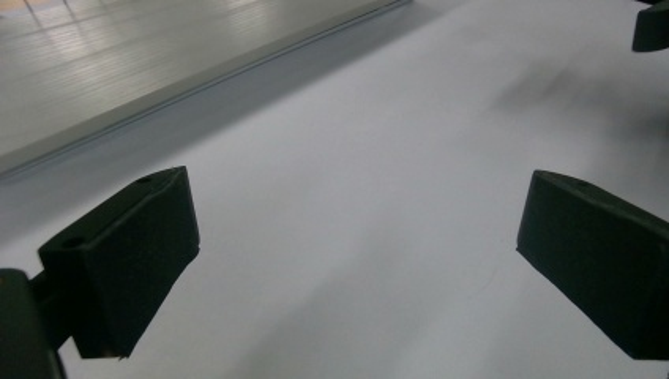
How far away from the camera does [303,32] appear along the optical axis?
0.286 meters

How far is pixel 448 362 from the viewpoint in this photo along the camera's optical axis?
143 millimetres

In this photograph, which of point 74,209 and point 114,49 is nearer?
point 74,209

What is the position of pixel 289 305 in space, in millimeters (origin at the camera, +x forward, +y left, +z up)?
(154, 20, -52)

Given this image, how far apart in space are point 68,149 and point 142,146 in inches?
1.57

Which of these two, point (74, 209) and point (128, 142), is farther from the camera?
point (128, 142)

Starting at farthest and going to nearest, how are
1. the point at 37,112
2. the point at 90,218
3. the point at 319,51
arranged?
the point at 319,51 → the point at 37,112 → the point at 90,218

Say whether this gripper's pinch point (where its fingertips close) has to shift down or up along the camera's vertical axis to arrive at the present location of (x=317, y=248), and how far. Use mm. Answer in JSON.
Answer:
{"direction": "down", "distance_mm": 28}

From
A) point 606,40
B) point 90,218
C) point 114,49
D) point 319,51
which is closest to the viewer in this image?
point 90,218

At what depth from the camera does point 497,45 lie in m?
0.328

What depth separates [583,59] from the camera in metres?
0.324

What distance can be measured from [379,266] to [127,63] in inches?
8.56

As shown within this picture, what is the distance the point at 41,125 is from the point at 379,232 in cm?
19.9

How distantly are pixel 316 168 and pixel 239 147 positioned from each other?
51 millimetres

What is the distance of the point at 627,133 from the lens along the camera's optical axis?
257mm

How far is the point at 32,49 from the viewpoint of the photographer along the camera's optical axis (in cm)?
23.7

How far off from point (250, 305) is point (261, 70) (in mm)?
187

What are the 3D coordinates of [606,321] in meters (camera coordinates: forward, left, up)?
(0.069, -0.055, -0.027)

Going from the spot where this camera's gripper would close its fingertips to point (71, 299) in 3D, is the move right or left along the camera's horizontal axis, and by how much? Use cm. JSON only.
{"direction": "left", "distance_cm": 5.5}

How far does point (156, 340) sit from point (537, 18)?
0.456 meters

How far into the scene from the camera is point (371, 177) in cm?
20.7

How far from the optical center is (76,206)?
0.177m

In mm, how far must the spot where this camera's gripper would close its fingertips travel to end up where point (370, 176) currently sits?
97

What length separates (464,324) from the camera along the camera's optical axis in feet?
0.506

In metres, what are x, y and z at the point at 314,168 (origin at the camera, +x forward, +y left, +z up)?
(0.208, 0.012, 0.013)

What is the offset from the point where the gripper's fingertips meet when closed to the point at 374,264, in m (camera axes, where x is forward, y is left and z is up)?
(0.058, -0.010, -0.035)

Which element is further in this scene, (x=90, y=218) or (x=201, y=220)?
(x=201, y=220)
